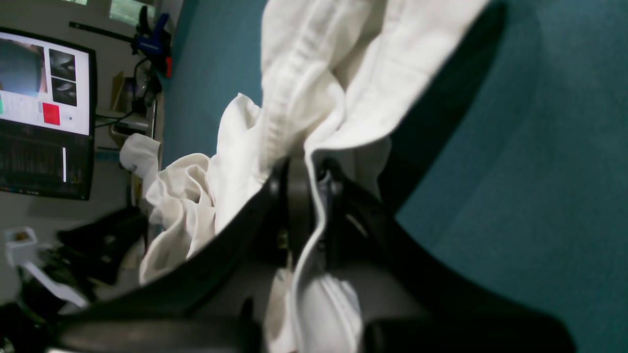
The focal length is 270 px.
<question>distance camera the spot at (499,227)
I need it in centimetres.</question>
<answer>Approx. 8.9 centimetres.</answer>
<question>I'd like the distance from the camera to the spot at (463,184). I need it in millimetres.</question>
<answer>Approx. 99 millimetres.</answer>
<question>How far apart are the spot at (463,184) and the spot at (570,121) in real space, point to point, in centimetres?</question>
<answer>Approx. 3.5 centimetres.</answer>
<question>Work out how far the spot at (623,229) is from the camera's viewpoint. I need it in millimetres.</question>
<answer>Approx. 66 millimetres.</answer>
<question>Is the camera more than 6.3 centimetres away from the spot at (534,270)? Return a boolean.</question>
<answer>True</answer>
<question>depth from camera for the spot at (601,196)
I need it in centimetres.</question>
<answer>Approx. 7.0 centimetres.</answer>
